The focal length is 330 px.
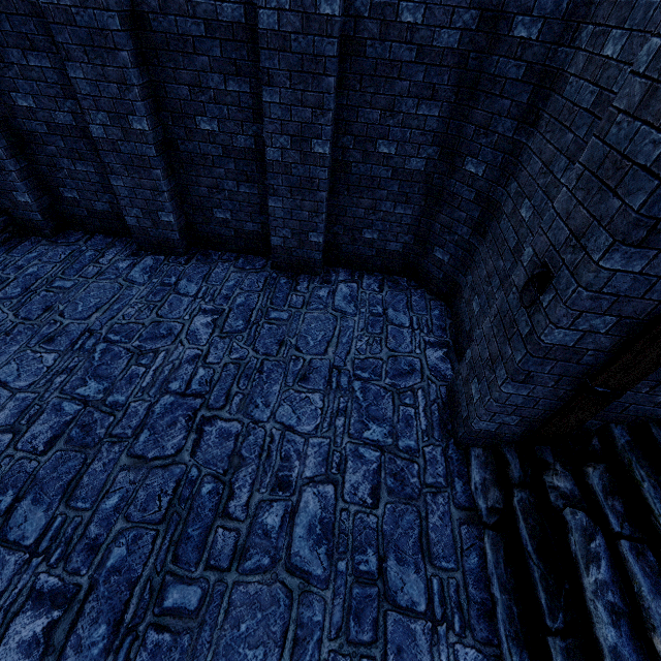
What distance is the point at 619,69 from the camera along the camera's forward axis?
8.98 feet

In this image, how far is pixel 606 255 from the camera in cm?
221

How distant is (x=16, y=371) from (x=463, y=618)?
6.12 metres

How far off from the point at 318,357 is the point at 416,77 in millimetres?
4125

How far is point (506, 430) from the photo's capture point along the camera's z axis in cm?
379

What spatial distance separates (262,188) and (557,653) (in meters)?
6.77

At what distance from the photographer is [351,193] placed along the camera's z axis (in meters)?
5.70

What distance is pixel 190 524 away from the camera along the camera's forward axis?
3443mm

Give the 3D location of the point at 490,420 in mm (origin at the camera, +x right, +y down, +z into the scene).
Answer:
(1785, 1011, 3697)

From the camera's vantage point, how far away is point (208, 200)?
20.1 ft

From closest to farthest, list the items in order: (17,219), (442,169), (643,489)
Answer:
(643,489), (442,169), (17,219)

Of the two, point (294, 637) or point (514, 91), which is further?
point (514, 91)

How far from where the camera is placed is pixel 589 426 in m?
3.71

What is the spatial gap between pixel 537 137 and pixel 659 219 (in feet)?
8.39

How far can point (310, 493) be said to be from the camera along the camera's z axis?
3.75m

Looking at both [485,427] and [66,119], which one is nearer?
[485,427]

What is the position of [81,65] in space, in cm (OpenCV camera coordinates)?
(-341, -363, 452)

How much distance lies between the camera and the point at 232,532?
135 inches

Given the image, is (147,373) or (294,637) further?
(147,373)

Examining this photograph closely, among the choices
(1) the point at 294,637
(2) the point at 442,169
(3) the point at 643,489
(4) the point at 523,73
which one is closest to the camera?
(1) the point at 294,637

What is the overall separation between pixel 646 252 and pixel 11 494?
19.7 feet

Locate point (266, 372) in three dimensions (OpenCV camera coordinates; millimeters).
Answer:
(-932, 614, 4852)

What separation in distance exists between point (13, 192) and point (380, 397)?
7.51m
